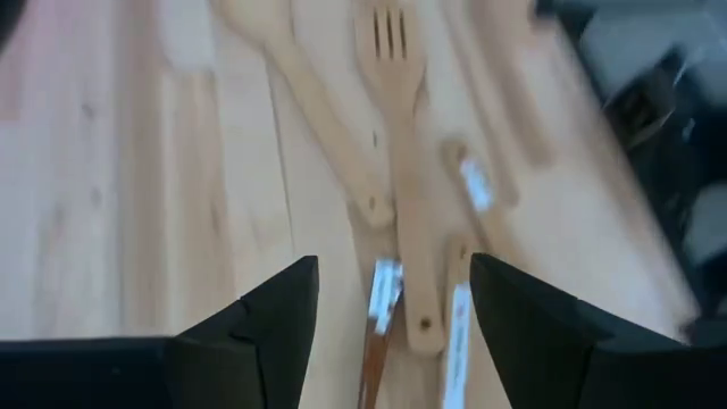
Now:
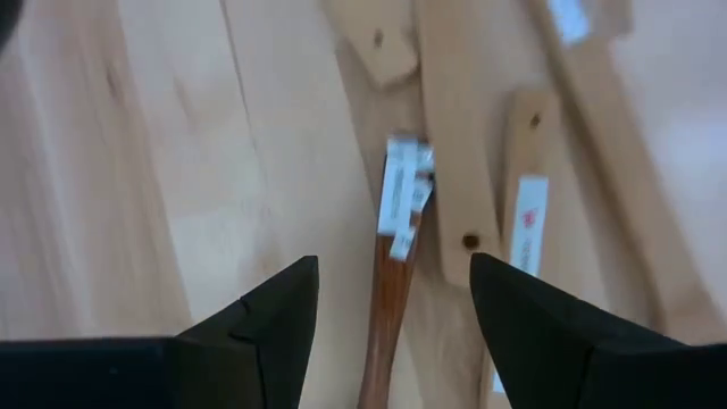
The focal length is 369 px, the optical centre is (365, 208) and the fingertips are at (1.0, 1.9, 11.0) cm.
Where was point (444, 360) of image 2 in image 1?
out of view
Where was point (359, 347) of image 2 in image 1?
[353, 397]
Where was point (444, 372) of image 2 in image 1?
out of view
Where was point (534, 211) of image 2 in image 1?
[463, 307]
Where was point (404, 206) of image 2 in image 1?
[384, 299]
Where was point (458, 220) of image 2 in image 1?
[417, 310]
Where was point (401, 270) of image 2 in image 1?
[381, 342]
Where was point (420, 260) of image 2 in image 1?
[393, 338]
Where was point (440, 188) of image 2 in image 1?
[406, 289]
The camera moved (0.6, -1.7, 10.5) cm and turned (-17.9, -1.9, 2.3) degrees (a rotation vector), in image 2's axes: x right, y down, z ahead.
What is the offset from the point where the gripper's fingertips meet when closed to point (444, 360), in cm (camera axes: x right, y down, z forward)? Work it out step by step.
Match in image 1: out of view, so can't triangulate
Depth ≈ 15.9 cm
Right of the camera = (x - centre x) × depth / focal length = (444 - 365) × 15.9 / 369 = 3.4 cm
Down from the camera = (y - centre y) × depth / focal length = (360 - 208) × 15.9 / 369 = 6.5 cm
From the fingertips = (right, down, depth) - fingertips = (3.4, 6.5, 15.9) - (1.0, 1.9, 11.0) = (2.4, 4.6, 4.9) cm
Between the fingers? no
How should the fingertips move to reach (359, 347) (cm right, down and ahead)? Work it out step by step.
Match in image 1: (353, 397)
Lens distortion: small
Without the rotation = (353, 397) rotated by (17.9, 1.9, -2.3) degrees = (371, 268)
Disparity in y = 268 - 347 = -79 px
Pixels from centre = 268 - 208 = 60 px
Depth = (focal length × move down - pixels from centre × move ahead) / disparity = (369 × (-1.7) - 60 × 10.5) / (-79) = (-627.3 - 630) / (-79) = -1257.3 / (-79) = 15.9 cm
Right of the camera = (x - centre x) × depth / focal length = (359 - 365) × 15.9 / 369 = -0.3 cm
Down from the camera = (y - centre y) × depth / focal length = (347 - 208) × 15.9 / 369 = 6.0 cm
From the fingertips = (right, down, depth) - fingertips = (-0.3, 6.0, 15.9) - (1.0, 1.9, 11.0) = (-1.3, 4.1, 4.9) cm
Between the fingers? no
